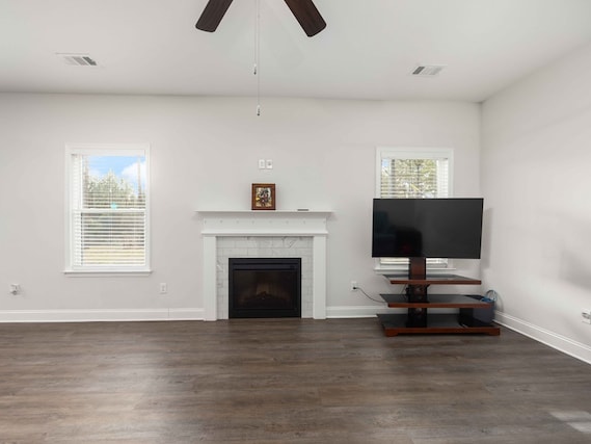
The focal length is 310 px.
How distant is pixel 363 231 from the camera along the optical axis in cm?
399

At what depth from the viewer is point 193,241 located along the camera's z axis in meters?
3.79

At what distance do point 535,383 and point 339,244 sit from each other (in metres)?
2.20

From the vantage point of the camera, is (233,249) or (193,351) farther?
(233,249)

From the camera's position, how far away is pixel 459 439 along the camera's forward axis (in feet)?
5.93

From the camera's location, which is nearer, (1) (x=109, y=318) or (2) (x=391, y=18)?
(2) (x=391, y=18)

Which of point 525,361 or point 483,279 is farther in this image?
point 483,279

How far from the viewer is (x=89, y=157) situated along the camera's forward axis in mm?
3695

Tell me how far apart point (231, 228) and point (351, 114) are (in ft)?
6.87

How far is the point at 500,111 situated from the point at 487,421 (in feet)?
11.1

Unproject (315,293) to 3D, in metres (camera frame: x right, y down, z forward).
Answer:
(0.24, 0.90, 3.87)

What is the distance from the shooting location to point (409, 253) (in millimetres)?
3560

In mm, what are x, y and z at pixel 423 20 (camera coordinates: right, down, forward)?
(980, -1554, 2419)

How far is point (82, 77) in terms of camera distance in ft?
10.4

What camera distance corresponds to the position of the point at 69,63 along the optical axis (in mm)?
2904

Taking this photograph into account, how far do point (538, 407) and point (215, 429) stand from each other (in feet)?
6.97

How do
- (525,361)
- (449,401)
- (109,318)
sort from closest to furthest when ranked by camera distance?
1. (449,401)
2. (525,361)
3. (109,318)

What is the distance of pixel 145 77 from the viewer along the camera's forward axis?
127 inches

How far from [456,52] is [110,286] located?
4503mm

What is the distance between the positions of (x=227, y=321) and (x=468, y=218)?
3026 millimetres

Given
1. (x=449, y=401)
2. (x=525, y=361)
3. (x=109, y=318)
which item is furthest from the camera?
(x=109, y=318)

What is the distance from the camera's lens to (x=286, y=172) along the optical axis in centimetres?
390

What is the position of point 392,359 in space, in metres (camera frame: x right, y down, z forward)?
(0.86, 1.23, 2.81)
